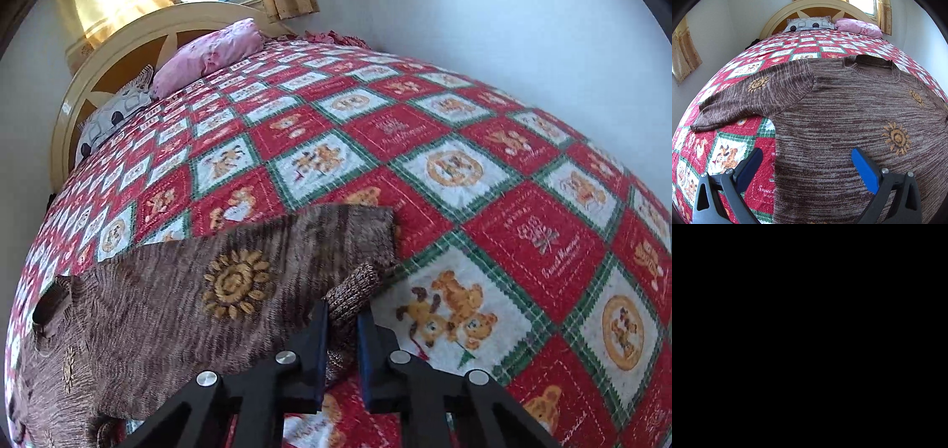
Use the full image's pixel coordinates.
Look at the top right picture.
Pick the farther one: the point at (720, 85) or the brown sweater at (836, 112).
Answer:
the point at (720, 85)
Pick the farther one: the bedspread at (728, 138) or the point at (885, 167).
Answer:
the bedspread at (728, 138)
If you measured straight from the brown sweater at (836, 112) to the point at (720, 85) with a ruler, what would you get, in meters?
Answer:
around 0.377 meters
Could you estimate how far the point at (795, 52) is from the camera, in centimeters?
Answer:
around 32.7 centimeters
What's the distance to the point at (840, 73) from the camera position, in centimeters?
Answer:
around 20.3 centimeters
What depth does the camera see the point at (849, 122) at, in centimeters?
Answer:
around 13.4 centimeters
